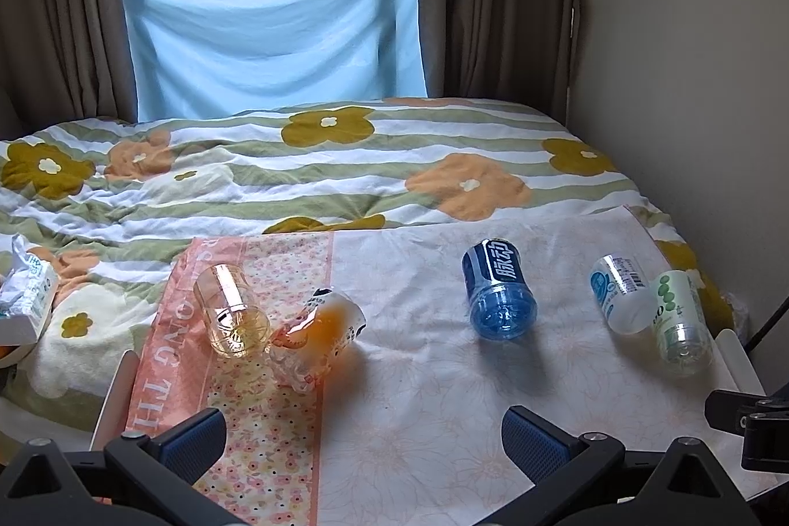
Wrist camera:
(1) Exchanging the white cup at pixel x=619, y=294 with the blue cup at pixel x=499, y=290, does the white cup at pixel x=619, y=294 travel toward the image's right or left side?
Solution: left
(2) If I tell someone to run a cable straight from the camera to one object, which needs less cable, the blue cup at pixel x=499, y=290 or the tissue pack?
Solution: the blue cup
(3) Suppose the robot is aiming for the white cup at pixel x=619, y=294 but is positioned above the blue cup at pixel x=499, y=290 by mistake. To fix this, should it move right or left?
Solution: right
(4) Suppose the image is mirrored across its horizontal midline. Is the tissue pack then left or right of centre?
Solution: left
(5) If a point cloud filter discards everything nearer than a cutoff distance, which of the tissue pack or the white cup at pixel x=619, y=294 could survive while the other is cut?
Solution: the tissue pack
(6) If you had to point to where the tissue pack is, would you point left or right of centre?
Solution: left
